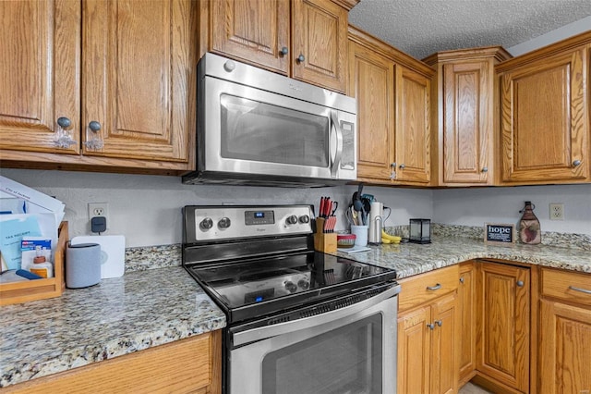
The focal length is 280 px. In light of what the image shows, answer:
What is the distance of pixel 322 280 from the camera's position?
111cm

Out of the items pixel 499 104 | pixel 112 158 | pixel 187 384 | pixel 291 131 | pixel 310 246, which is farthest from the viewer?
pixel 499 104

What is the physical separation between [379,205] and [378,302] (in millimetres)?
917

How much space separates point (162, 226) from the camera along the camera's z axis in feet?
4.40

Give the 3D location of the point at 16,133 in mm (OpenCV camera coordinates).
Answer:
(-812, -184, 821)

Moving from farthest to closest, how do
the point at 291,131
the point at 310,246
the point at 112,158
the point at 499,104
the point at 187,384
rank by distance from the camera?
the point at 499,104
the point at 310,246
the point at 291,131
the point at 112,158
the point at 187,384

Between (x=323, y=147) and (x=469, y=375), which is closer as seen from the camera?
(x=323, y=147)

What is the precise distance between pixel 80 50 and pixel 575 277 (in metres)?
2.35

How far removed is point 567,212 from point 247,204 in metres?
2.15

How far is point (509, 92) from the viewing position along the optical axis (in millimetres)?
1961

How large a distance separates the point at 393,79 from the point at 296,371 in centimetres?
174

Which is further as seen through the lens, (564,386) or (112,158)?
(564,386)

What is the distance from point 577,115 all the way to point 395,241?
1.30m

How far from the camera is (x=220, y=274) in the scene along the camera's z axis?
124 cm

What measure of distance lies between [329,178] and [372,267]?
1.53 feet

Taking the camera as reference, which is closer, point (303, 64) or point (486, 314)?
point (303, 64)

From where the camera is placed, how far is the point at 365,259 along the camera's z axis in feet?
4.87

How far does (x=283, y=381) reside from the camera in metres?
0.90

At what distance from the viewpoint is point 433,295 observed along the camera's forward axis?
147 centimetres

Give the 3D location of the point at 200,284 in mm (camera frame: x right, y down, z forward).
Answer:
(-350, 323, 1045)

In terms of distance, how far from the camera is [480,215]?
2330 mm

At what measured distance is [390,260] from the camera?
1477mm

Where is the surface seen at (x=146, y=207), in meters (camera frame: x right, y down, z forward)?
(-0.69, 0.05, 1.31)
